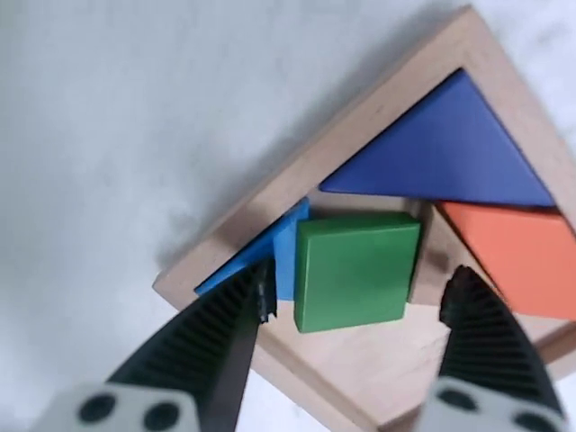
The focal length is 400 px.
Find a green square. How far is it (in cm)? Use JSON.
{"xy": [355, 270], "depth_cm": 12.1}
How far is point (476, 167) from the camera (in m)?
0.111
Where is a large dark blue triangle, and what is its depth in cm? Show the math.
Location: (450, 144)
Endpoints: (436, 199), (445, 80)
Size in the image = sqrt((445 - 436)^2 + (199 - 80)^2) = 119 px
Actual size ≈ 3.2 cm
Distance from the camera = focal length * actual size / size in the image = 400 * 3.2 / 119 = 10.8 cm
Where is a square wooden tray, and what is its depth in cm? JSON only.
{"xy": [315, 166], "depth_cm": 11.2}
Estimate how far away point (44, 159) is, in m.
0.121
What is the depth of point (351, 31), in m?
0.105
